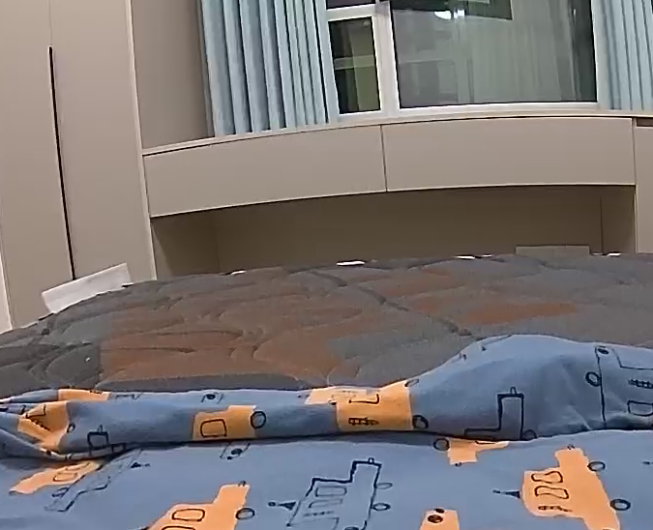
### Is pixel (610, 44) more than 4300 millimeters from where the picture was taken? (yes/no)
No.

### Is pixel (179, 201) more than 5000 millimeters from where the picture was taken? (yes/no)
No.

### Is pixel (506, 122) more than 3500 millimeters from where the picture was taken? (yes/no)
No.

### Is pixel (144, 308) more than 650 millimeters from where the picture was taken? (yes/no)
Yes.

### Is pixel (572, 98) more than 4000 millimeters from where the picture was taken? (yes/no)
No.

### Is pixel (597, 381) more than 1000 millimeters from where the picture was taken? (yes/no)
No.

